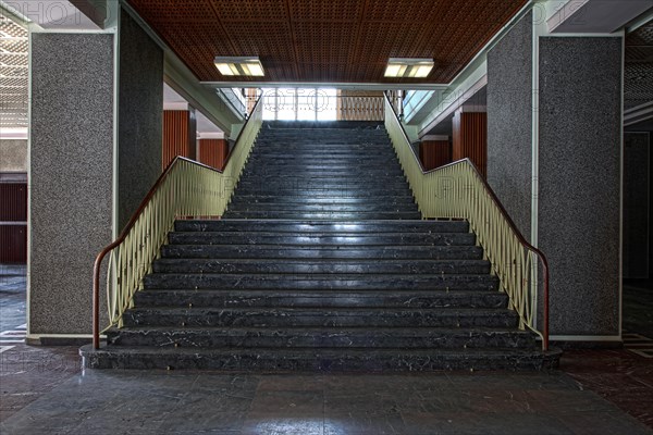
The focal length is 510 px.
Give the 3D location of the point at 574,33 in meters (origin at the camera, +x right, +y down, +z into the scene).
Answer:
(2.56, -1.90, 5.23)

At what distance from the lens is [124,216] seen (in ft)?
17.8

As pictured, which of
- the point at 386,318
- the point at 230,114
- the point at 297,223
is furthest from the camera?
the point at 230,114

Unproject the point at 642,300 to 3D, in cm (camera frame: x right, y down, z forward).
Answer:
(532, 140, 852)

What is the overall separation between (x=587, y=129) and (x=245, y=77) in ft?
16.9

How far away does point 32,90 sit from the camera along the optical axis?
520 cm

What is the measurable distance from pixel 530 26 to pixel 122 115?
14.5ft

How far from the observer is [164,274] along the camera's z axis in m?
5.58

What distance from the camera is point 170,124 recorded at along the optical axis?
9086mm

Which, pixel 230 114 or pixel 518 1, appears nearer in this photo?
pixel 518 1

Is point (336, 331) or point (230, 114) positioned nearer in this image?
point (336, 331)

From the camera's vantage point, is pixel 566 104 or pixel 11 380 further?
pixel 566 104

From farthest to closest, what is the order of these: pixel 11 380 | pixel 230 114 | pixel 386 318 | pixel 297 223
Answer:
pixel 230 114
pixel 297 223
pixel 386 318
pixel 11 380

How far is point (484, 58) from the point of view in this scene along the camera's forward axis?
6977mm

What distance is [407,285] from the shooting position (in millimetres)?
5469

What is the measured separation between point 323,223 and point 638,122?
7.47m

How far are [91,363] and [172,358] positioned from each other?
0.71 m

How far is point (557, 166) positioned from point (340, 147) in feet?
20.3

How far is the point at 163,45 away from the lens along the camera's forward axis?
21.6ft

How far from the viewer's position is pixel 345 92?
661 inches

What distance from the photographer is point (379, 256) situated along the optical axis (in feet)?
19.4

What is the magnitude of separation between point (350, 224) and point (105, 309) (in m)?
3.01

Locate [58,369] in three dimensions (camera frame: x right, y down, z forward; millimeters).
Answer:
(-2333, 1321, 4406)
